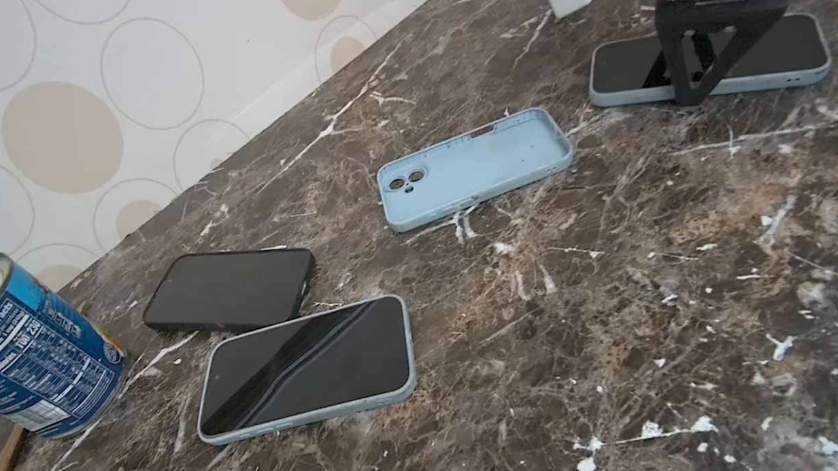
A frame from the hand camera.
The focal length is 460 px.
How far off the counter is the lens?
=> The camera is at 9.5 inches.
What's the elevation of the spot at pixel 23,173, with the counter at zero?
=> Its height is 3.6 inches.
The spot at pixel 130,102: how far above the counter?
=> Its height is 3.4 inches.
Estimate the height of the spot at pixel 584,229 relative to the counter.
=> Its height is 0.0 inches.
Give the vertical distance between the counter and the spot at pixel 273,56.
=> It's 1.6 inches up.
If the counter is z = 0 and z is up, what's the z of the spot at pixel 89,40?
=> It's 5.8 inches up.
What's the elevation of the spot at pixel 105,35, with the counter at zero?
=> It's 5.7 inches up.
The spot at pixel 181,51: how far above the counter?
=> Its height is 3.9 inches.
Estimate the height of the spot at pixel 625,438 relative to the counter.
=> Its height is 0.0 inches.
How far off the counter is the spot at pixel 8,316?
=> It's 3.9 inches up.
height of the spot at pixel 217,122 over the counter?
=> Its height is 0.8 inches.
